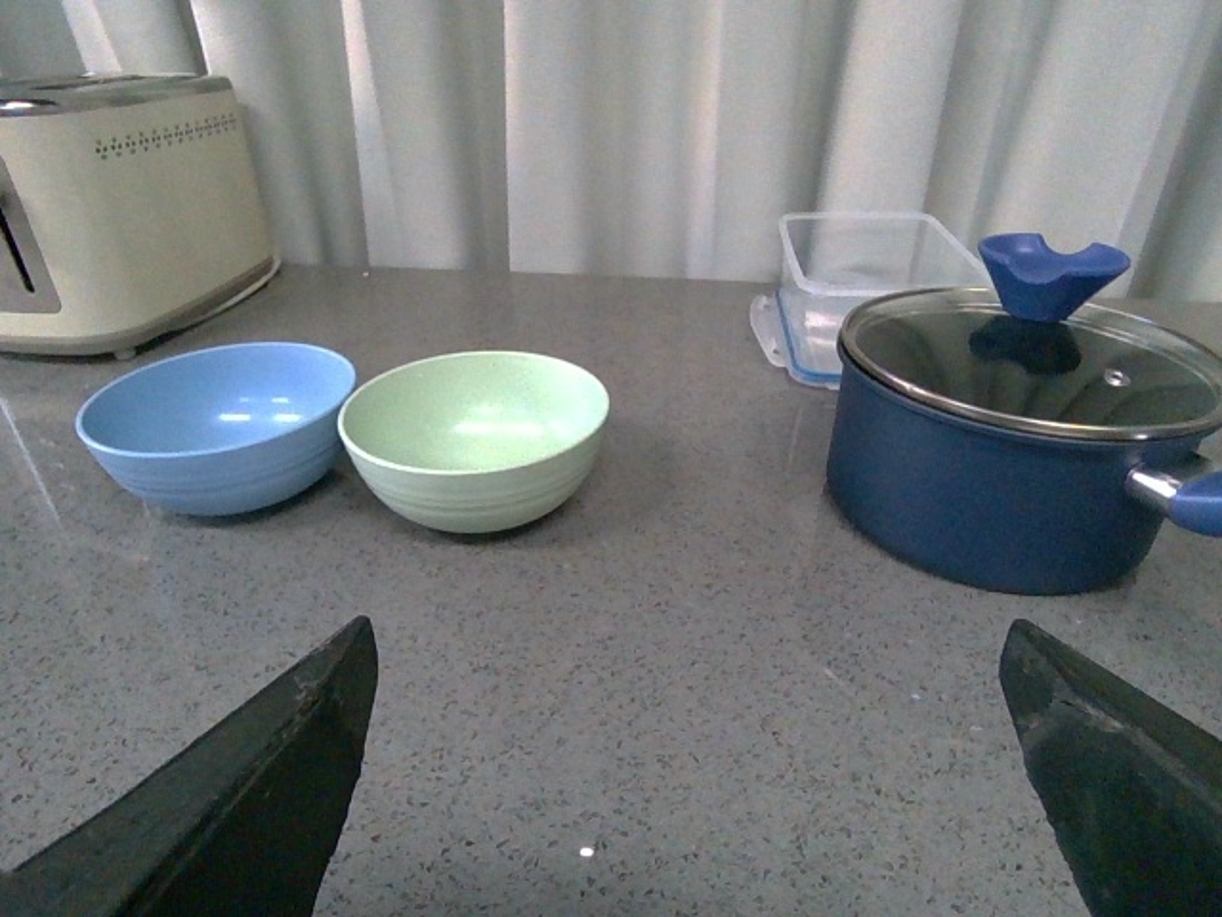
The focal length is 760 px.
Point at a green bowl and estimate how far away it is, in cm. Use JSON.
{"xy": [478, 440], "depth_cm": 43.3}
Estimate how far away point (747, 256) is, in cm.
73.2
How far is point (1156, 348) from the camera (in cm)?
34.7
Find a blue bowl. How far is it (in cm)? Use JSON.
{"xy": [270, 438], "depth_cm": 35.4}
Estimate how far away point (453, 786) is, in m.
0.257
